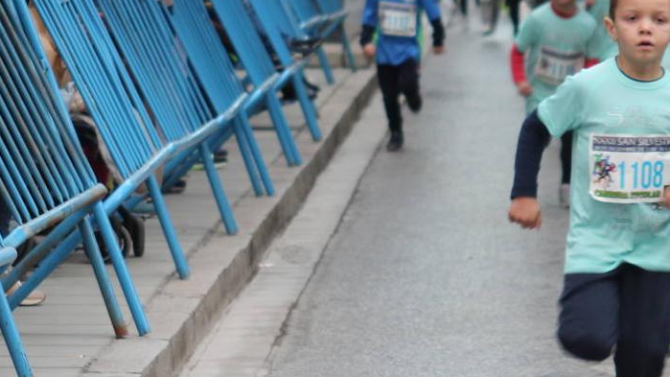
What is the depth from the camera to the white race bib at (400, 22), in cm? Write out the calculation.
Edge pixels: (379, 19), (417, 19)
True size across the line of sight: about 25.9 cm
Size in pixels = 417 - 379 = 38 px
Focal length: about 3650 px
Depth = focal length * true size / size in pixels = 3650 * 25.9 / 38 = 2487.8 cm
